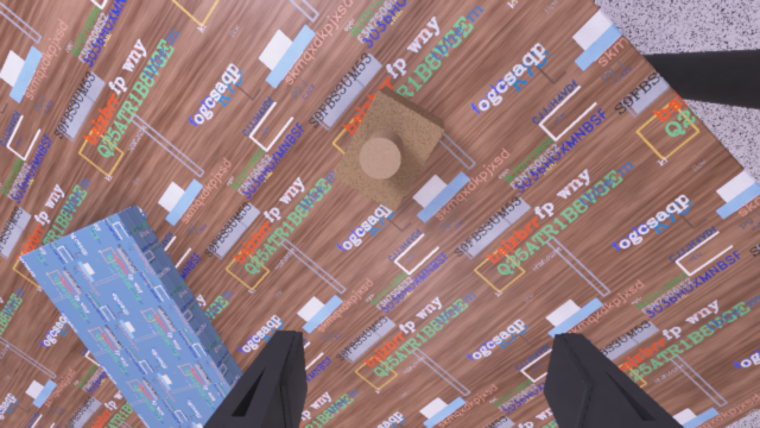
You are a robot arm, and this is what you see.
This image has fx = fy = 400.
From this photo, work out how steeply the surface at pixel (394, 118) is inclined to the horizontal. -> ~0°
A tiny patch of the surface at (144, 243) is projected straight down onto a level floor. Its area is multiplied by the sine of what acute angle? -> ~1°
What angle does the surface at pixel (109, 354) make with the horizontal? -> ~0°
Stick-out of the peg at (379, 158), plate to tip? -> ~0.03 m
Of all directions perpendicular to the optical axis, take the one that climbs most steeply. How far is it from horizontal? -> ~21°
